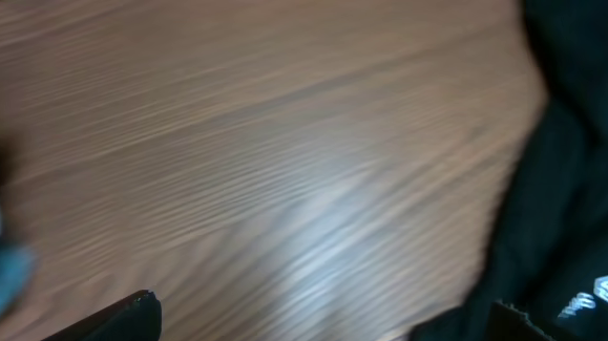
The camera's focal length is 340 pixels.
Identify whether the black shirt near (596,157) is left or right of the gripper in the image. right
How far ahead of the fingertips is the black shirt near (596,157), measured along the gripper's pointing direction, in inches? 8.7 inches
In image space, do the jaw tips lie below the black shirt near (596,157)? yes
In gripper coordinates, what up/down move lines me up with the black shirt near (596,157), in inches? down by 1.5 inches
